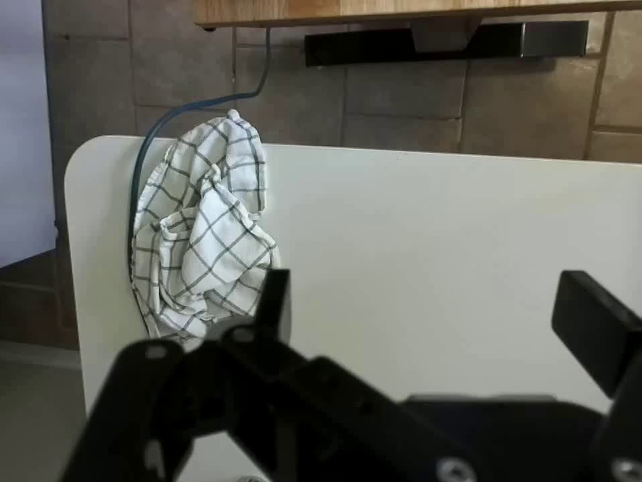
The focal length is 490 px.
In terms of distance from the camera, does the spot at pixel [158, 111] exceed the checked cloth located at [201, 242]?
Yes.
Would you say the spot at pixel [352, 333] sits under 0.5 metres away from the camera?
No.
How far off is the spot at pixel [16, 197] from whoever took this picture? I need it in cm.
140.0 centimetres.
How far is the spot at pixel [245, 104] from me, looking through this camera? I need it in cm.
134.6 centimetres.
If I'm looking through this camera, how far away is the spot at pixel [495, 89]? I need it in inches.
47.1 inches.
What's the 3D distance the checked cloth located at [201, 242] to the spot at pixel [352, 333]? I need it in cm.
23.5 centimetres.
